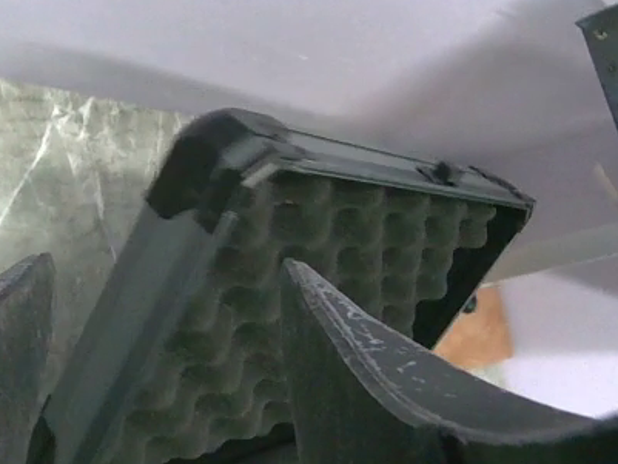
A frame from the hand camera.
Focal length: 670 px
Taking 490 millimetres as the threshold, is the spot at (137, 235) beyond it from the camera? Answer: No
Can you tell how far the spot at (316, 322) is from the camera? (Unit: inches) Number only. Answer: 4.2
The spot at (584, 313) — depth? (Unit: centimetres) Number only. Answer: 92.6
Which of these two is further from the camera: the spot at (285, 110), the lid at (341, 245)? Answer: spot at (285, 110)
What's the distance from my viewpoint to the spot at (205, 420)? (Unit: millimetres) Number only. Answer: 361
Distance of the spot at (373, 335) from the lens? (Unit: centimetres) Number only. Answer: 10.3
